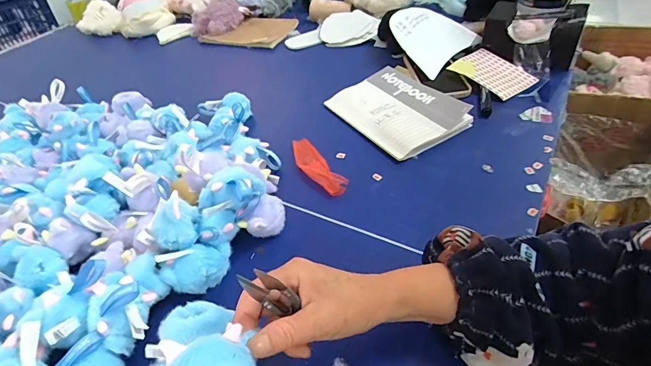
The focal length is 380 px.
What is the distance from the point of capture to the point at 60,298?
0.34 m

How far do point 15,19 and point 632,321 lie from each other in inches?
79.62

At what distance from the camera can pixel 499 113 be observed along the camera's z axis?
0.58m

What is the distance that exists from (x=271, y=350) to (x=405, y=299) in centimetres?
11.2

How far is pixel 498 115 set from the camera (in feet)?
1.88

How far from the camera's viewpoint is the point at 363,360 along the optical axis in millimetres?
336

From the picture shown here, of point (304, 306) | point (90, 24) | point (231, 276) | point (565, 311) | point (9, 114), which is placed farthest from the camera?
point (90, 24)

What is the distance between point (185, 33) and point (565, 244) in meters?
0.94

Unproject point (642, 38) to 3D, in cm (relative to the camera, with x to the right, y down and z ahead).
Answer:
(102.2, -46.3, 122.4)

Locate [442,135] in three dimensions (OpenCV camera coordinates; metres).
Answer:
(0.166, -0.068, 0.539)

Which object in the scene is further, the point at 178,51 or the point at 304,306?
the point at 178,51

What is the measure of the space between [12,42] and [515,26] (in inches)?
71.17

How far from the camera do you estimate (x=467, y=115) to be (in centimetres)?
55.7

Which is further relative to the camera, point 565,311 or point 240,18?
point 240,18

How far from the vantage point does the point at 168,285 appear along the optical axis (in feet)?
1.27

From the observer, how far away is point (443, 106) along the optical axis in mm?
578

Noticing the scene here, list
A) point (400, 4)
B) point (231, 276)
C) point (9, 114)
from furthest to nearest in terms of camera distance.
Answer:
point (400, 4) → point (9, 114) → point (231, 276)

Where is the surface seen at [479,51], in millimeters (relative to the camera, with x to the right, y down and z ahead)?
(279, -238, 687)

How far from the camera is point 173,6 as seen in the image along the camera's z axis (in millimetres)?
1028

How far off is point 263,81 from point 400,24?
28.3cm

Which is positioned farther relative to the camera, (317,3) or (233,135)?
(317,3)

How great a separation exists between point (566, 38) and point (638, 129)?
1.385 feet

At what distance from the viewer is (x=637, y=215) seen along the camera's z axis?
0.79m
